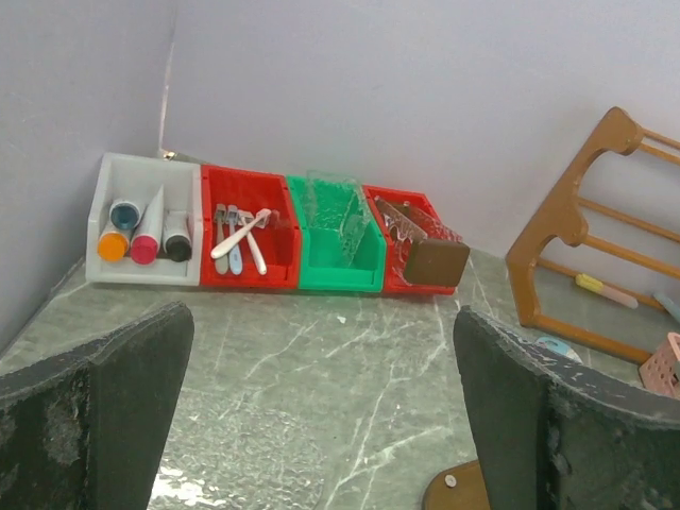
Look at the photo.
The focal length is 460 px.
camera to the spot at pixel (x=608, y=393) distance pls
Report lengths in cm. 7.6cm
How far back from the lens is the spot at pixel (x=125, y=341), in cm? 10.5cm
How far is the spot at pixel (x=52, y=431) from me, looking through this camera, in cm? 7.7cm
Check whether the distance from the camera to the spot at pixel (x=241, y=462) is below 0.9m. yes
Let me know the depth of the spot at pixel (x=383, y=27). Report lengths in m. 0.649m
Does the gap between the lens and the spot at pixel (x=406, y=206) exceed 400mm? yes
